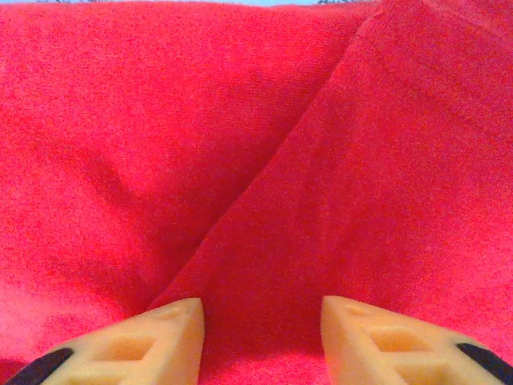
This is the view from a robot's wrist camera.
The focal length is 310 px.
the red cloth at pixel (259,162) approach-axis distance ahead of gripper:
1.7 cm
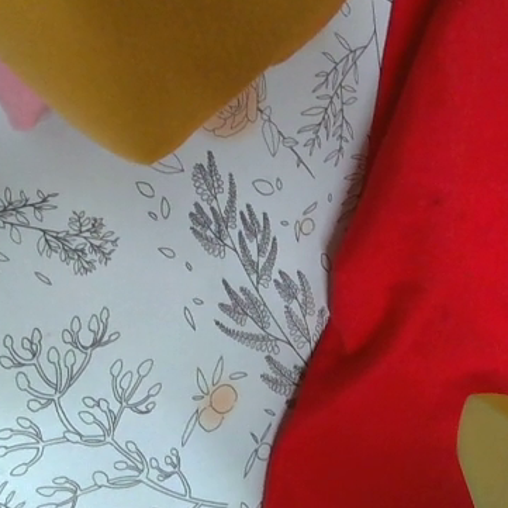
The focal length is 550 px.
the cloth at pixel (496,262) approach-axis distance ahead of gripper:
13.0 cm
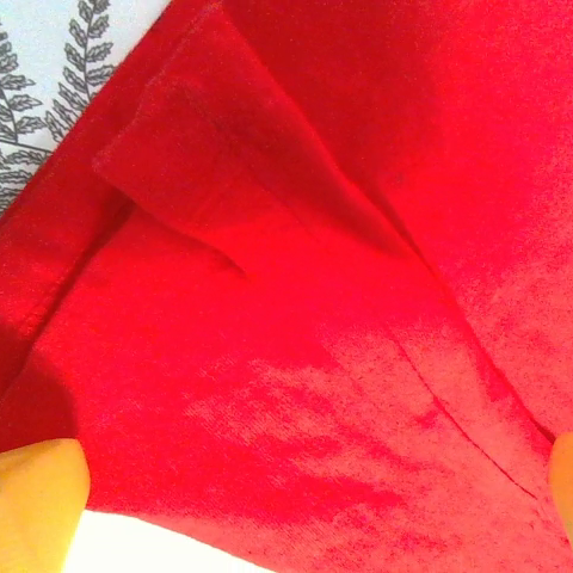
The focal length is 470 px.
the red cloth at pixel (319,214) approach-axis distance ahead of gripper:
3.5 cm
